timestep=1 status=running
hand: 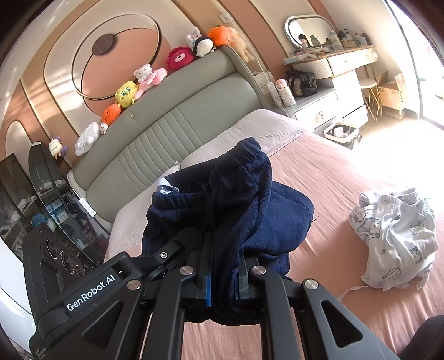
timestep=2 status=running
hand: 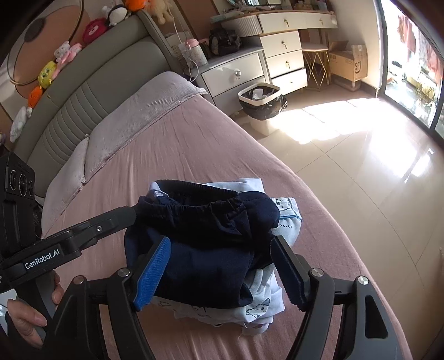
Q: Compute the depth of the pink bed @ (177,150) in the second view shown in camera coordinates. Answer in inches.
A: Close to 18.1 inches.
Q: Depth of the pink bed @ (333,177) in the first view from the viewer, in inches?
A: I'd say 18.0 inches.
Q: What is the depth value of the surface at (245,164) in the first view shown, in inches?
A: 3.8 inches, roughly.
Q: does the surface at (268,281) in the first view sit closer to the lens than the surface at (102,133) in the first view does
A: Yes.
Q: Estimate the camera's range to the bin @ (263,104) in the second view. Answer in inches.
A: Around 30.5 inches.
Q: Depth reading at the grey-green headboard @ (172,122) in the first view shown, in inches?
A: Somewhere near 37.8 inches.
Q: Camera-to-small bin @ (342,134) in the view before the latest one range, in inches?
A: That's 33.5 inches.
